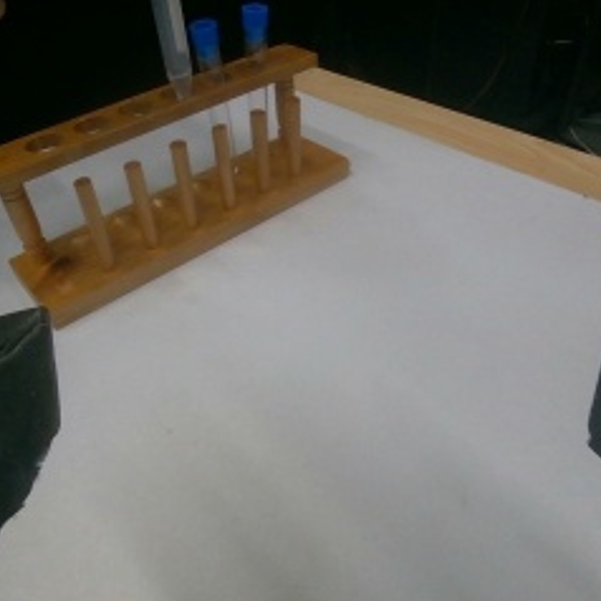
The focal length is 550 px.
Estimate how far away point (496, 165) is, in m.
0.414
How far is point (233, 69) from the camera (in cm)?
36.9
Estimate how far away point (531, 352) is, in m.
0.277
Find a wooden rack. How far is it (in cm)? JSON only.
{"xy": [79, 268], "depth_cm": 33.5}
